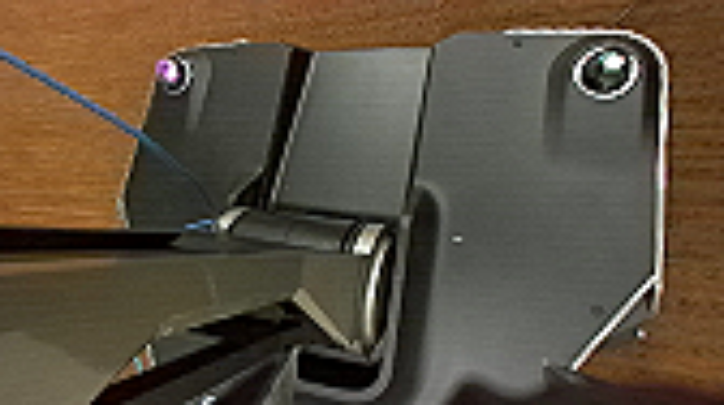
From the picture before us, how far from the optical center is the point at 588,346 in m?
0.354

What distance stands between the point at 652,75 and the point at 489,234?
0.733 ft

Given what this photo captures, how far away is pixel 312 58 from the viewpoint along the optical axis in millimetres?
551

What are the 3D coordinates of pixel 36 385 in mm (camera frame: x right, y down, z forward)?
(-102, 58, 122)

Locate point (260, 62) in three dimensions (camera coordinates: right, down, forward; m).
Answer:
(-0.136, -0.190, 0.527)

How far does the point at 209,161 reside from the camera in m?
0.518

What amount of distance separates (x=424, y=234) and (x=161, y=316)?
29.4 centimetres

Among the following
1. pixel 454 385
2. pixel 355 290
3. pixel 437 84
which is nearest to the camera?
pixel 355 290

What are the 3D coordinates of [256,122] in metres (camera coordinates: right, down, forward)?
(-0.136, -0.104, 0.507)

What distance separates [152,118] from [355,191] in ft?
1.083

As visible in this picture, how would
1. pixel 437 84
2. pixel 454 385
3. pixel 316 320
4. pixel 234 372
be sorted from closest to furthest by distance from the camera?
pixel 234 372, pixel 316 320, pixel 454 385, pixel 437 84

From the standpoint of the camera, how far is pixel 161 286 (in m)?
0.150

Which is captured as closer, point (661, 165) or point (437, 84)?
point (661, 165)

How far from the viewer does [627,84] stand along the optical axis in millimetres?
383

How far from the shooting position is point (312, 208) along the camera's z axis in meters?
0.479

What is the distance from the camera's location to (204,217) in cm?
50.4

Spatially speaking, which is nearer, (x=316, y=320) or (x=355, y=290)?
(x=316, y=320)

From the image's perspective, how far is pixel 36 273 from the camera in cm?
13.2

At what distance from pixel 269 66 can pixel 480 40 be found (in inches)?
10.64

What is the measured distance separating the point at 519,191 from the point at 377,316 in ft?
0.633

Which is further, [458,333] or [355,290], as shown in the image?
[458,333]

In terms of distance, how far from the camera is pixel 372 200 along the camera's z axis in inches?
18.03

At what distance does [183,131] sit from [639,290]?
564 millimetres
